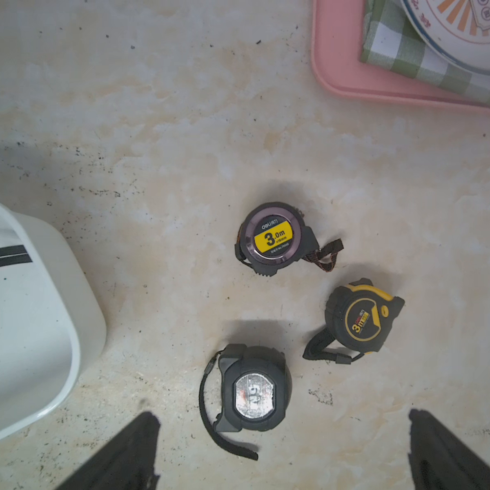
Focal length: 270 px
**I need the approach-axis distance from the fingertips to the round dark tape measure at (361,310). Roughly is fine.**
15 centimeters in the pointing direction.

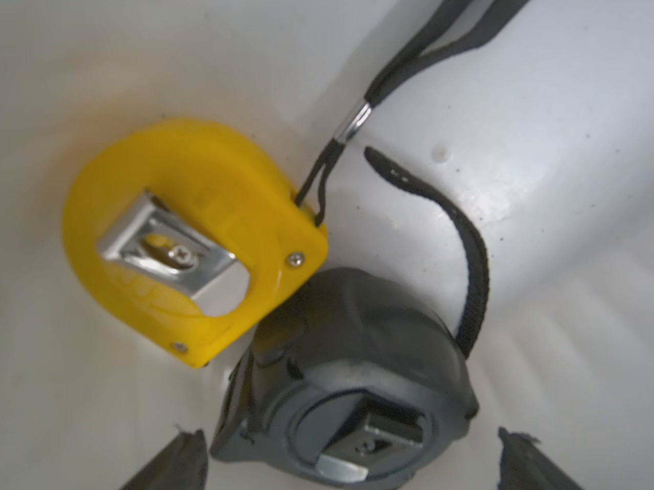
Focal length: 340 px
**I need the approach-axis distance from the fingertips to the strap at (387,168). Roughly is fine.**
3 centimeters in the pointing direction.

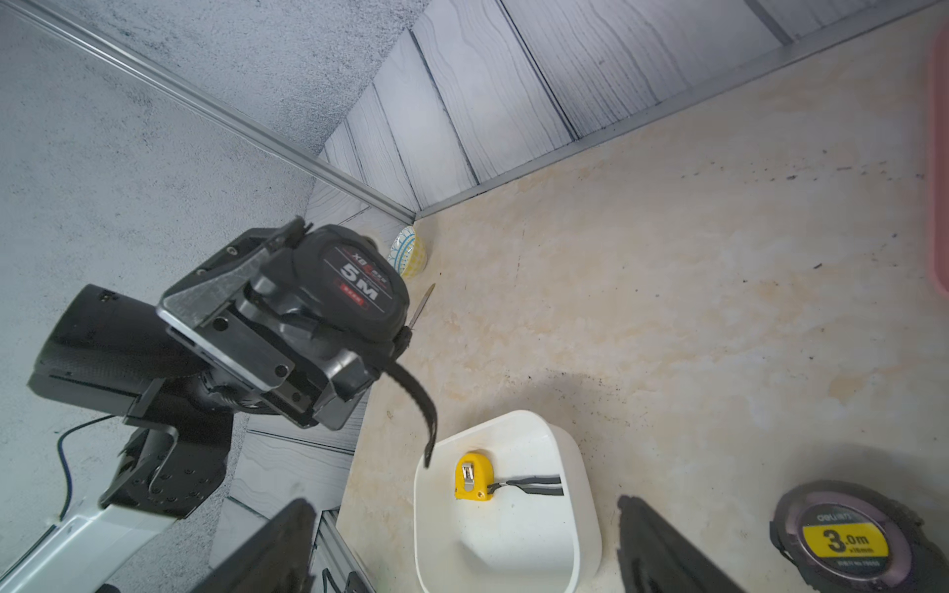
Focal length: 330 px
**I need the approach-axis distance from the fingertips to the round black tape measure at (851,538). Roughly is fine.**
6 centimeters in the pointing direction.

